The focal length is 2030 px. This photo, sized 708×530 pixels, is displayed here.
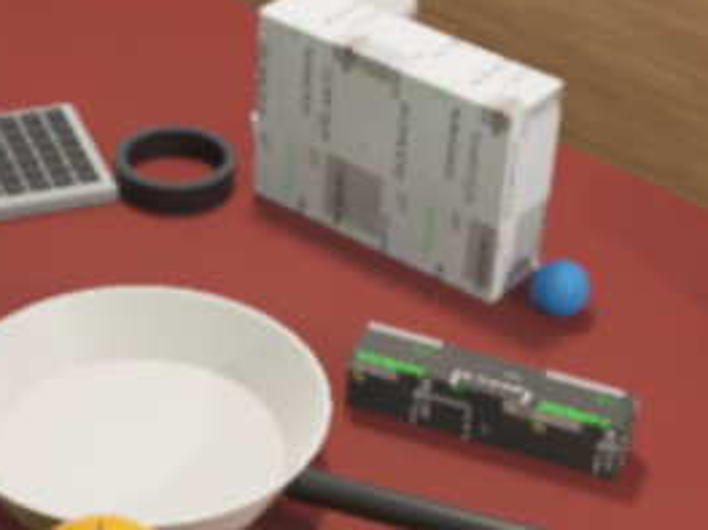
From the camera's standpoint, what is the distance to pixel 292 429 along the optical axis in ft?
4.244

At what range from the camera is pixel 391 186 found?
1.456 metres

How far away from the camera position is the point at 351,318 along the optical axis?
4.657ft

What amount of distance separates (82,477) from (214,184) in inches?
12.91

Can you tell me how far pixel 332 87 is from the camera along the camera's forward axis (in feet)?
4.758

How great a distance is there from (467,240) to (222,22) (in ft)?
1.427

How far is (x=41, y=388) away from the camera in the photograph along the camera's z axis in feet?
4.358

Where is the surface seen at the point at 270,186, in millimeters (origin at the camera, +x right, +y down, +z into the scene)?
(-63, -59, 1535)

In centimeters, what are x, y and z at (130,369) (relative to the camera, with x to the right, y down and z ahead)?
(-14.9, 7.0, 135.0)

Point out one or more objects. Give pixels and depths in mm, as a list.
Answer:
- box (491,402): 1292 mm
- ball (561,289): 1410 mm

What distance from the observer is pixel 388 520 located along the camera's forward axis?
1176 mm

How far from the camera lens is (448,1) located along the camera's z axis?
196.7 centimetres

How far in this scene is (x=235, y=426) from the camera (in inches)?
51.47
